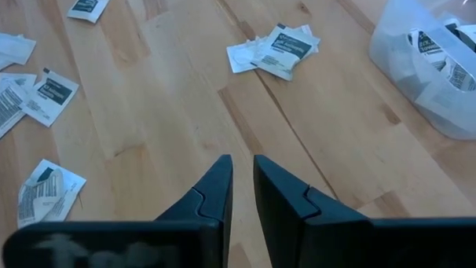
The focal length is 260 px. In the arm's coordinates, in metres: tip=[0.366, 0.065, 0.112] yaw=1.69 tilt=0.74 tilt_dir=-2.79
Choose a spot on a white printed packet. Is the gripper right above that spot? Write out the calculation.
White printed packet: at (53, 92)
Going straight down, the gripper lands at: (264, 194)
Error right in the picture ≈ -0.230 m
Error up in the picture ≈ 0.113 m
Picture right, in the arm's axes = (cos(yaw), sin(yaw)) = (cos(1.69), sin(1.69)) = (-0.119, 0.993)
Picture up, in the arm's axes = (-sin(yaw), cos(yaw)) = (-0.993, -0.119)
Move = error right · picture right + error up · picture up = -0.230 · (-0.119, 0.993) + 0.113 · (-0.993, -0.119) = (-0.085, -0.242) m
Target = tip + move = (0.366, 0.065) + (-0.085, -0.242) = (0.281, -0.177) m
Distance to move = √((-0.085)² + (-0.242)²) = 0.256 m
Lined up (within 0.02 m)? 0.256 ≥ 0.02, so no
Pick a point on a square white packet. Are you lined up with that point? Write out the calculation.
Square white packet: at (7, 47)
Going straight down, the gripper lands at: (264, 194)
Error right in the picture ≈ -0.314 m
Error up in the picture ≈ 0.183 m
Picture right, in the arm's axes = (cos(yaw), sin(yaw)) = (cos(1.69), sin(1.69)) = (-0.119, 0.993)
Picture up, in the arm's axes = (-sin(yaw), cos(yaw)) = (-0.993, -0.119)
Move = error right · picture right + error up · picture up = -0.314 · (-0.119, 0.993) + 0.183 · (-0.993, -0.119) = (-0.144, -0.334) m
Target = tip + move = (0.366, 0.065) + (-0.144, -0.334) = (0.222, -0.269) m
Distance to move = √((-0.144)² + (-0.334)²) = 0.364 m
Lined up (within 0.02 m)? 0.364 ≥ 0.02, so no
